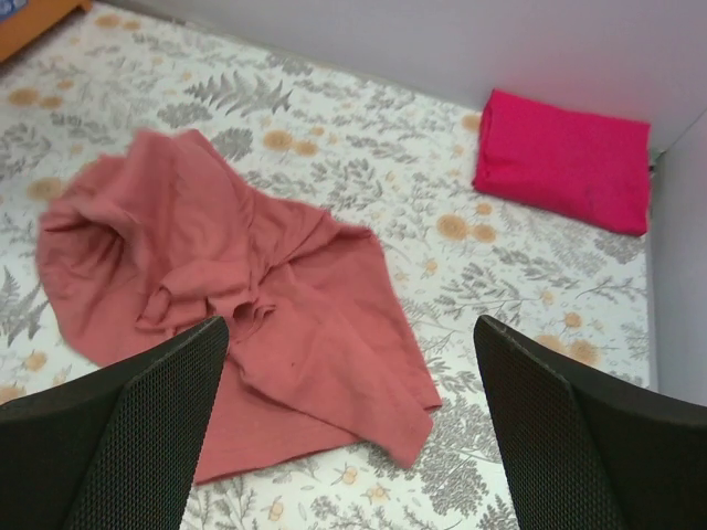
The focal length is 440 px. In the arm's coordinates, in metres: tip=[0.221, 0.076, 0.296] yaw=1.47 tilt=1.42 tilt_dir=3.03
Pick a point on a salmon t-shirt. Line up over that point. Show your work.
Salmon t-shirt: at (254, 309)
Where the gripper would land: (328, 456)
Gap right in the picture ≈ -0.080 m
Gap up in the picture ≈ 0.132 m
Picture right, in the arm's axes = (cos(yaw), sin(yaw)) = (cos(1.47), sin(1.47)) = (0.101, 0.995)
Picture up, in the arm's axes = (-sin(yaw), cos(yaw)) = (-0.995, 0.101)
Move = gap right × picture right + gap up × picture up = -0.080 × (0.101, 0.995) + 0.132 × (-0.995, 0.101) = (-0.139, -0.066) m
New position = tip + move = (0.221, 0.076) + (-0.139, -0.066) = (0.082, 0.010) m
Length of the move = √((-0.139)² + (-0.066)²) = 0.154 m
Lined up before moving (within 0.02 m)? 0.154 ≥ 0.02, so no
